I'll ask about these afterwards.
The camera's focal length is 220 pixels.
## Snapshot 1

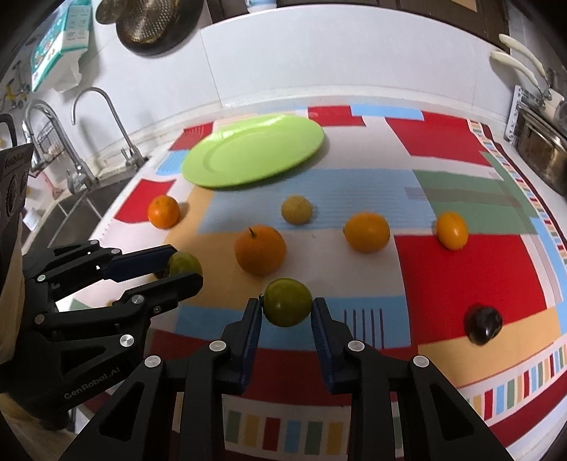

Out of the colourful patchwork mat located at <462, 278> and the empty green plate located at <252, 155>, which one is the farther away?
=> The empty green plate
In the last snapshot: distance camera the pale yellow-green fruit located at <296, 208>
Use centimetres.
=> 19.3 centimeters
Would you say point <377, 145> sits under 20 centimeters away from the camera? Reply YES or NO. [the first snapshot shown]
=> NO
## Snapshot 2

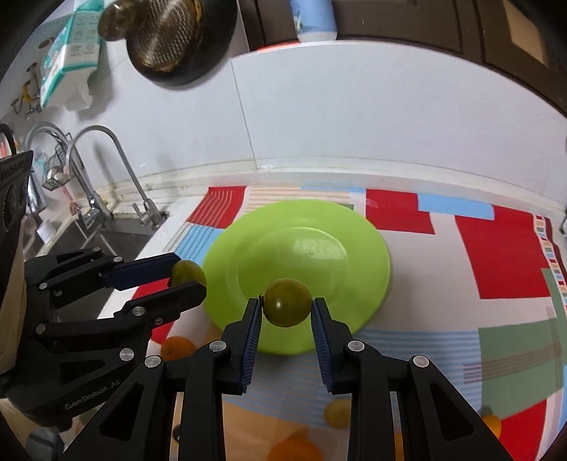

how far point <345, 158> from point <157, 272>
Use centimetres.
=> 30.0 centimeters
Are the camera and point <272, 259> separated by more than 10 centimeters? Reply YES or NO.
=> YES
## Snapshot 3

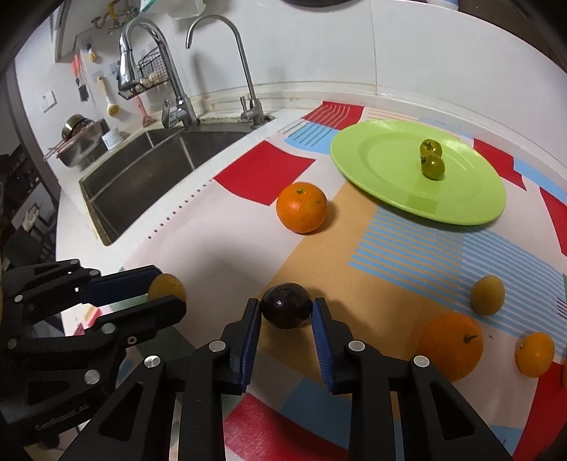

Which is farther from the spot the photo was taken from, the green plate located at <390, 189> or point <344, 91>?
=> Point <344, 91>
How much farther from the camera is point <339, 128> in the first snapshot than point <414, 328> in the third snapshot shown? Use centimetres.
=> 23.2 centimeters
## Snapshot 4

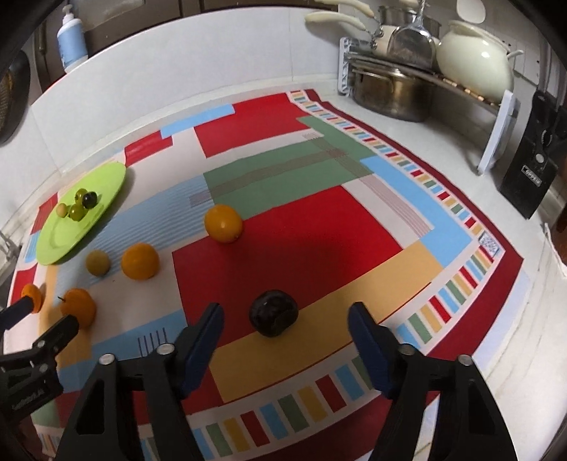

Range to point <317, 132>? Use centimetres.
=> 32.2 centimeters
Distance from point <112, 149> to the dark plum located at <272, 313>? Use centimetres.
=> 46.0 centimeters
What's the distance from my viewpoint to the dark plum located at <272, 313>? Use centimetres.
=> 12.3 centimeters
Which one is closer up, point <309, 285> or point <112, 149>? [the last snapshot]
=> Point <309, 285>
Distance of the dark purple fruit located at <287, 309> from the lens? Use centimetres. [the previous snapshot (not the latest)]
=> 10.8 centimeters
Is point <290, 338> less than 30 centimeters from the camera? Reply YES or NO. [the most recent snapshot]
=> YES
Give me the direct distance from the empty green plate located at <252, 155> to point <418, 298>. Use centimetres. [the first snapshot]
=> 27.6 centimeters
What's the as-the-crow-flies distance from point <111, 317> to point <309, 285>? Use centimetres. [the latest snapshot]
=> 17.8 centimeters
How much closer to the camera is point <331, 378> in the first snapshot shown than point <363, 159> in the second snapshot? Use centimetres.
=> 25.4 centimeters
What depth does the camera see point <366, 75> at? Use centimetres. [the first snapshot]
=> 33.9 centimeters
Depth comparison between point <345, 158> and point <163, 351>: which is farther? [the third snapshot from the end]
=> Point <345, 158>
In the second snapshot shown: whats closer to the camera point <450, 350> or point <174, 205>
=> Point <450, 350>
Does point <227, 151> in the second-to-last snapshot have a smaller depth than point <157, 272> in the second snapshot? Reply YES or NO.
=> NO
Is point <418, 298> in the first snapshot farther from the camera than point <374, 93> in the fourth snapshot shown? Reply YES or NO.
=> NO
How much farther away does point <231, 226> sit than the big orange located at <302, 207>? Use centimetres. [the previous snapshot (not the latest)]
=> 3.8 centimeters
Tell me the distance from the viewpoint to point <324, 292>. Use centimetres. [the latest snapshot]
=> 15.3 centimeters
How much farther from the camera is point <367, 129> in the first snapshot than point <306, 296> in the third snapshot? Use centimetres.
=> 21.3 centimeters
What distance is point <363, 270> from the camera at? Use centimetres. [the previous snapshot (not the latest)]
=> 14.4 centimeters
